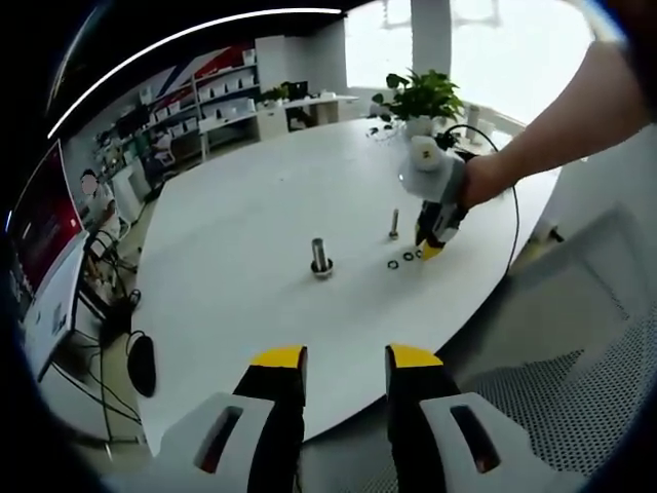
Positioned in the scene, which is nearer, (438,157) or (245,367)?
(438,157)

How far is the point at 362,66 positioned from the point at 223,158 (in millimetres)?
3655

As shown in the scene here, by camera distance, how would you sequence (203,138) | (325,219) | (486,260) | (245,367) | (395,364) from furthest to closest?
(203,138) → (325,219) → (486,260) → (245,367) → (395,364)

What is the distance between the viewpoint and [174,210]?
1.875ft

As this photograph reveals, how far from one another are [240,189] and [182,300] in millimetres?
401

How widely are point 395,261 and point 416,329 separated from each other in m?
0.13

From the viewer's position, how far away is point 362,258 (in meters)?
0.38

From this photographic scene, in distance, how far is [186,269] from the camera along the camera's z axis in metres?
0.38

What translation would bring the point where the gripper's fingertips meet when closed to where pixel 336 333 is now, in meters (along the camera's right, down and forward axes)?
(-0.005, 0.062, 0.156)

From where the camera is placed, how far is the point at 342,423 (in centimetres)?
19.5

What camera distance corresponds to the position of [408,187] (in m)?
0.26

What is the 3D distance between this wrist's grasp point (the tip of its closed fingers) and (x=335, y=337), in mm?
165

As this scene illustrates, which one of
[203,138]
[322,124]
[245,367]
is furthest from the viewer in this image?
[322,124]

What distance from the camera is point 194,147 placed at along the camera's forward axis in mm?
3633

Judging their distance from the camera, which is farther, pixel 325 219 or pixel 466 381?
pixel 325 219

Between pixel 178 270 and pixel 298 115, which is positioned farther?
pixel 298 115

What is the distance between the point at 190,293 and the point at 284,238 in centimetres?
22.0

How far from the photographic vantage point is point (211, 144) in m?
3.81

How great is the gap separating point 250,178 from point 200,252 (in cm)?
34.8

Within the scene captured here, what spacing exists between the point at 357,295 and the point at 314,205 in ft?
0.86

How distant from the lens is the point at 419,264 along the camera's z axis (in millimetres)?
358

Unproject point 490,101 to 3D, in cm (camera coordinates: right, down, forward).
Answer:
(176.5, -177.5, 166.3)

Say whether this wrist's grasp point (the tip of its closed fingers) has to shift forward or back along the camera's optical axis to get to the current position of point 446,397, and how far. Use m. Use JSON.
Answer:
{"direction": "back", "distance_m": 0.066}

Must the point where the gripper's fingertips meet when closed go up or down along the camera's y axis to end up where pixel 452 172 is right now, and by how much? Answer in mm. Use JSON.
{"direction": "up", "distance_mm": 144}

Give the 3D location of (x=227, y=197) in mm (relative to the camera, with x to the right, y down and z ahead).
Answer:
(-343, -158, 576)

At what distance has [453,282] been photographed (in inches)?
12.80

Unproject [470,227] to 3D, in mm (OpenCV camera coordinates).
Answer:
(287, -51, 423)
